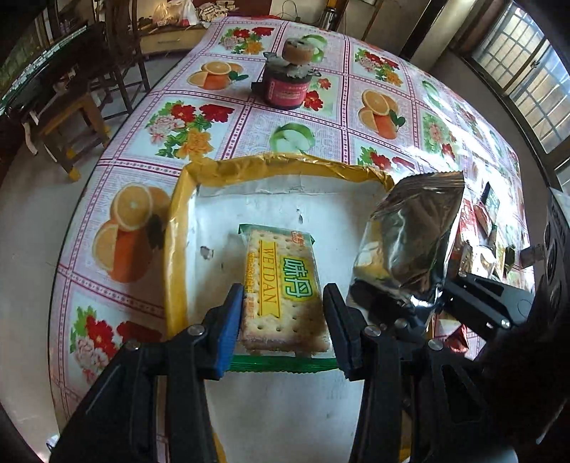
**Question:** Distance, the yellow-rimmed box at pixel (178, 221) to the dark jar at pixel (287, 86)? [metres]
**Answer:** 0.186

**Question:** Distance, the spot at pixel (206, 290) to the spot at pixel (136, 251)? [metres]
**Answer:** 0.068

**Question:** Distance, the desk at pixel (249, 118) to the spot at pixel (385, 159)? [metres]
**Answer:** 0.170

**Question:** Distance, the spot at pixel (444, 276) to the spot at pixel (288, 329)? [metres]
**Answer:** 0.095

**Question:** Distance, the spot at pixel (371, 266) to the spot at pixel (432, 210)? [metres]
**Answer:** 0.053

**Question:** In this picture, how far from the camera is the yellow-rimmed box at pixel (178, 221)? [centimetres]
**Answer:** 12.5

